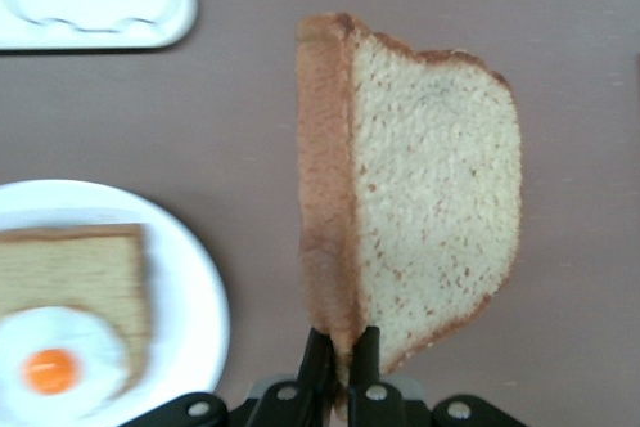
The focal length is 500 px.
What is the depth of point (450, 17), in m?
0.441
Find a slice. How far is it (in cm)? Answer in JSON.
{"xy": [411, 170], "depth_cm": 15.9}
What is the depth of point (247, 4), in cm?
40.1
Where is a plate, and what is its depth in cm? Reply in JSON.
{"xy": [189, 308], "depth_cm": 38.5}
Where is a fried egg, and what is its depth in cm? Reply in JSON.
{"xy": [55, 359], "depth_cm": 35.4}
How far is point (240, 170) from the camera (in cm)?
40.9
